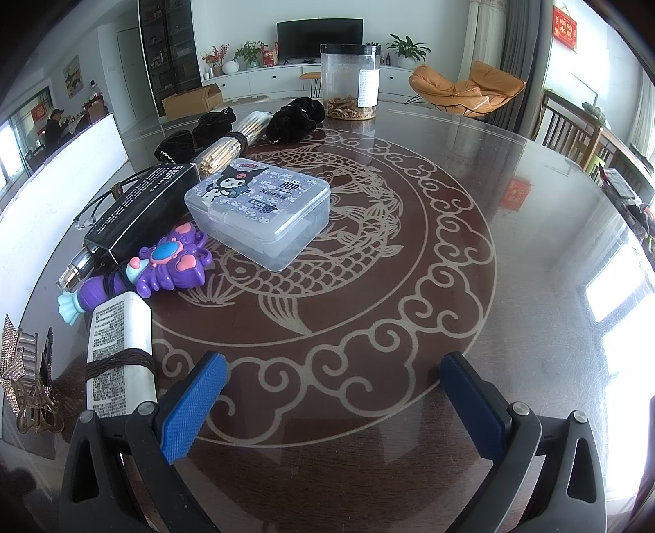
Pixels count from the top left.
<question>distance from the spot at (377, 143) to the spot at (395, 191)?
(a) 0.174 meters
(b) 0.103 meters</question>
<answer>(b)</answer>
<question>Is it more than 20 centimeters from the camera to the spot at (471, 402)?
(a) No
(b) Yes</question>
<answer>(a)</answer>
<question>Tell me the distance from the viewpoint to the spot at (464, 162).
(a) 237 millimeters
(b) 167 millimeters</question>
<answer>(a)</answer>
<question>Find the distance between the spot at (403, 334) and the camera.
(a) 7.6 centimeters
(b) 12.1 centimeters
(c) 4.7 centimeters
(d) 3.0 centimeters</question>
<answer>(b)</answer>
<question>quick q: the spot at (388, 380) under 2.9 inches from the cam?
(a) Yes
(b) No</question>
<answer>(b)</answer>
